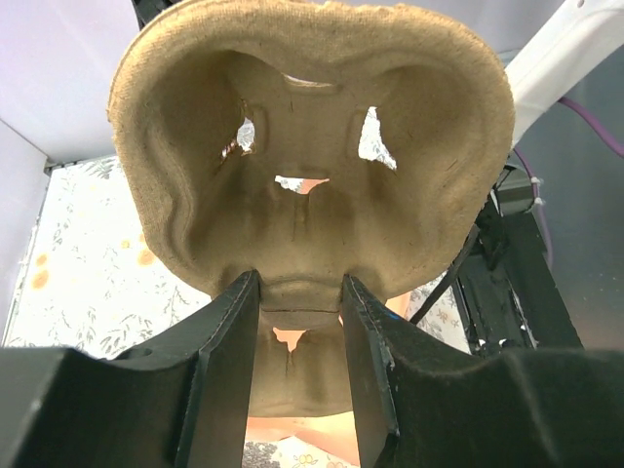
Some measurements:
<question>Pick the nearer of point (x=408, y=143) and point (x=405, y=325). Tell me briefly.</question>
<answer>Point (x=405, y=325) is nearer.</answer>
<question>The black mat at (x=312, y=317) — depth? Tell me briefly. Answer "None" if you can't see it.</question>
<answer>None</answer>
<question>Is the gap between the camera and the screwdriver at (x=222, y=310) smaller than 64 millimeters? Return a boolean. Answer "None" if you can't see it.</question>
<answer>None</answer>
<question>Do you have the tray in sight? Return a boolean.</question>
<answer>True</answer>
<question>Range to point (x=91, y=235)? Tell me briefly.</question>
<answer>Maybe 690 millimeters.</answer>
